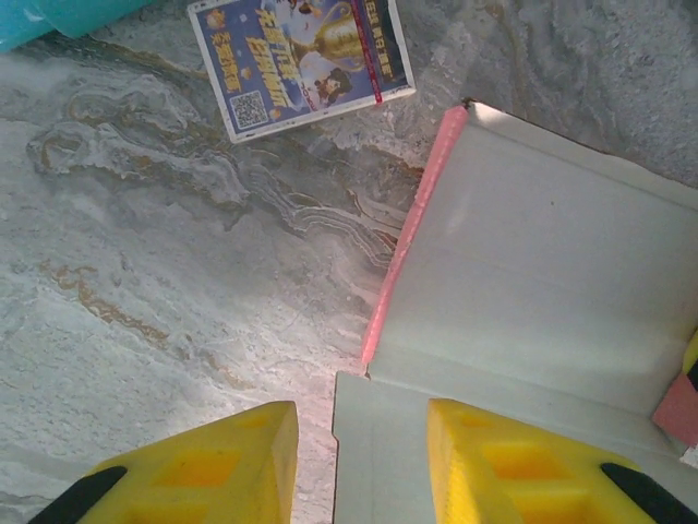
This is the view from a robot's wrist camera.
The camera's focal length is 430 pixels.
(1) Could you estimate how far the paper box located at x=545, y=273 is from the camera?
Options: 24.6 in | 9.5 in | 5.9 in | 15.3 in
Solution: 9.5 in
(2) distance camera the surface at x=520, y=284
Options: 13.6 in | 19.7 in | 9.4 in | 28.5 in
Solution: 9.4 in
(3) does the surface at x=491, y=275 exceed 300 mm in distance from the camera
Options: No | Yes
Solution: No
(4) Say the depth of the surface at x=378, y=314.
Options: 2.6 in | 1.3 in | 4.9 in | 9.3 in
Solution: 9.3 in
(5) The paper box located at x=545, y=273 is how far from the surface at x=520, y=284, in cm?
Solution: 1.6 cm
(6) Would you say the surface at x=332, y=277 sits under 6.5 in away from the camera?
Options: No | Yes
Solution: No
